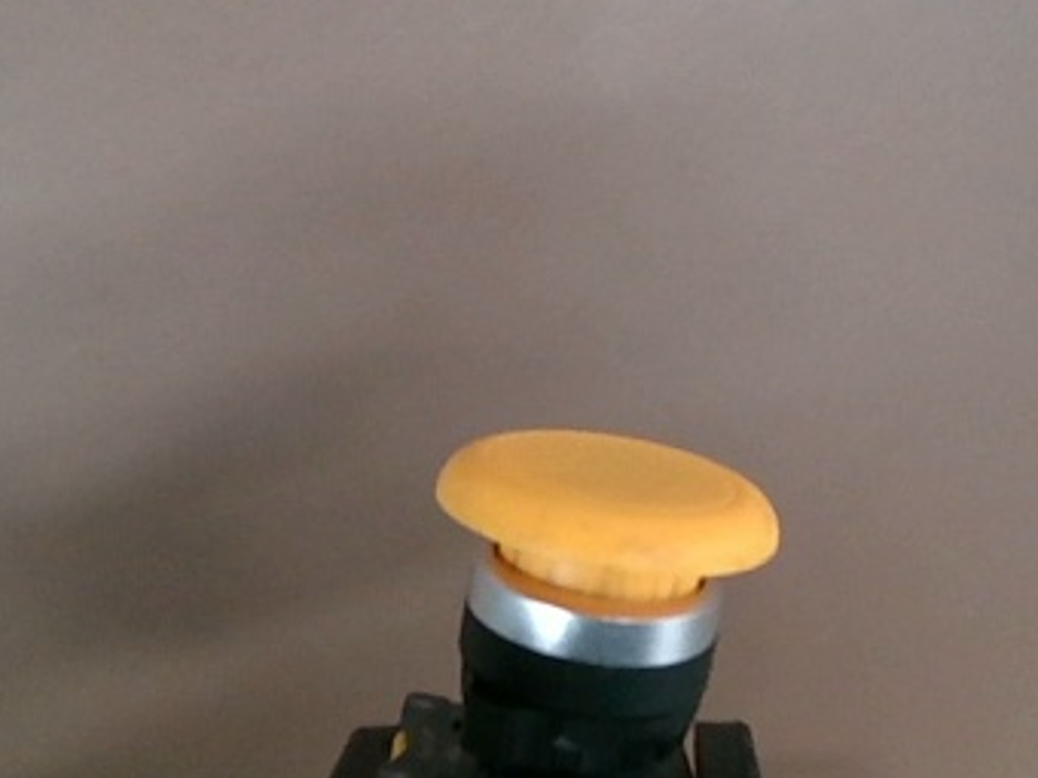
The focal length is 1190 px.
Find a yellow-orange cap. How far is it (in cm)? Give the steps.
Pixel: (602, 517)
Edges: (437, 482), (772, 549)
Size in pixels = sqrt((772 - 437)**2 + (549 - 482)**2) = 342 px
True size ~ 4.0 cm
Distance from the camera = focal length * true size / size in pixels = 1190 * 4.0 / 342 = 13.9 cm
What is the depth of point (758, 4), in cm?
37.6
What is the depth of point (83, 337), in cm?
39.7
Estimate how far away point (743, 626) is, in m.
0.438
